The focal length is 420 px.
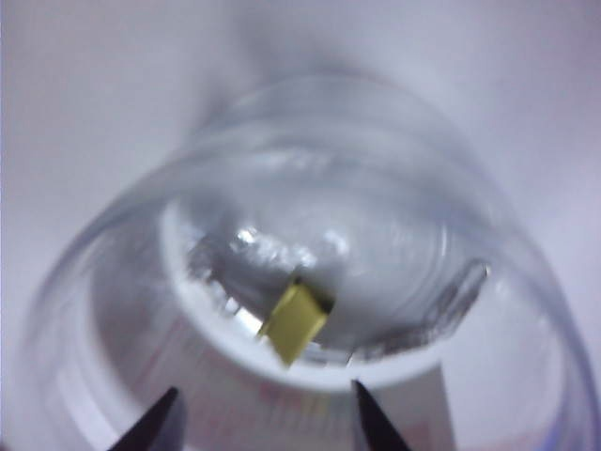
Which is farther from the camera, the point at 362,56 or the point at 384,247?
the point at 384,247

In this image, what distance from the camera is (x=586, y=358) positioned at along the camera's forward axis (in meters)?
0.136

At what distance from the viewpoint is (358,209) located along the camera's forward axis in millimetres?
124

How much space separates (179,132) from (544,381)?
0.460 ft

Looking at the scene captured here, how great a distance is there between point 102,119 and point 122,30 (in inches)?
1.02

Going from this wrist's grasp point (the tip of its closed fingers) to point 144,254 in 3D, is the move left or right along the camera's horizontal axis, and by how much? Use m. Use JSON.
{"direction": "left", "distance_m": 0.047}

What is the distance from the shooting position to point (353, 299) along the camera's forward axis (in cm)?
13.8

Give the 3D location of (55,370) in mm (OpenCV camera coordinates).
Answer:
(-106, 60, 179)

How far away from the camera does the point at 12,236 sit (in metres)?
0.147

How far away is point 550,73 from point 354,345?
98 millimetres

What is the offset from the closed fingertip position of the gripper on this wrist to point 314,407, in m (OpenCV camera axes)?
(0.011, 0.032, 0.071)

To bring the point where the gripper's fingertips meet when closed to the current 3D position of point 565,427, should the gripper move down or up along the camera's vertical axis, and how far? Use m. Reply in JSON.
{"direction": "down", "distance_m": 0.032}

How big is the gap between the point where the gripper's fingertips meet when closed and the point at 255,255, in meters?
0.053

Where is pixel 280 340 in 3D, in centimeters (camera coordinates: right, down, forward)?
(-1.0, 3.9, 14.6)

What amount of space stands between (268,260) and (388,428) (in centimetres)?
7.1

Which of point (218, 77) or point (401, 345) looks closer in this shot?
point (218, 77)

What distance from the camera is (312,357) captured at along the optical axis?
5.97 inches

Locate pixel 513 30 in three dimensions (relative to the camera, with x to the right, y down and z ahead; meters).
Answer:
(0.047, -0.045, 0.098)

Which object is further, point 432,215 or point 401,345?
point 401,345

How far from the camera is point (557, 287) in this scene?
12.7cm

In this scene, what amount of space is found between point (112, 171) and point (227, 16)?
0.191ft

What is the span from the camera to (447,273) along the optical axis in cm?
12.9

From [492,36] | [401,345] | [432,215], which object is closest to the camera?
[492,36]

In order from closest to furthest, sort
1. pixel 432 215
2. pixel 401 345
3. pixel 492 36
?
1. pixel 492 36
2. pixel 432 215
3. pixel 401 345

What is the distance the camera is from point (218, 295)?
0.490 ft

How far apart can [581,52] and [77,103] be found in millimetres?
130

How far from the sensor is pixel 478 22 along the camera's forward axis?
0.098 metres
